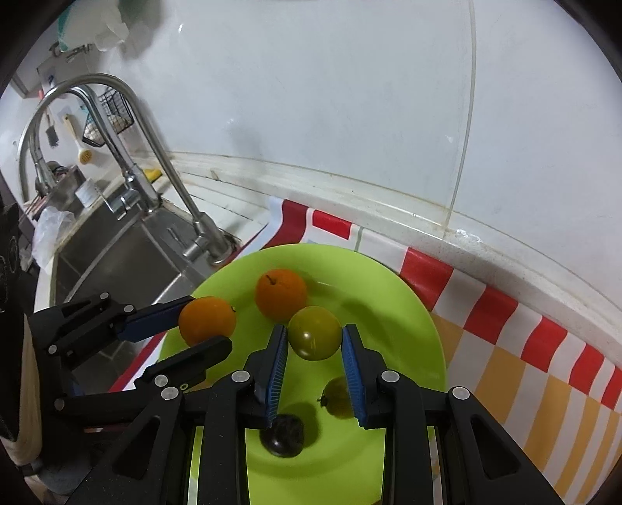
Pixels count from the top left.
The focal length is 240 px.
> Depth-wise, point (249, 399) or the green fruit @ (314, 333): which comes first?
point (249, 399)
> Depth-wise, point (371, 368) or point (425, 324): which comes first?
point (371, 368)
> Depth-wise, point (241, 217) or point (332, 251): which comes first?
point (332, 251)
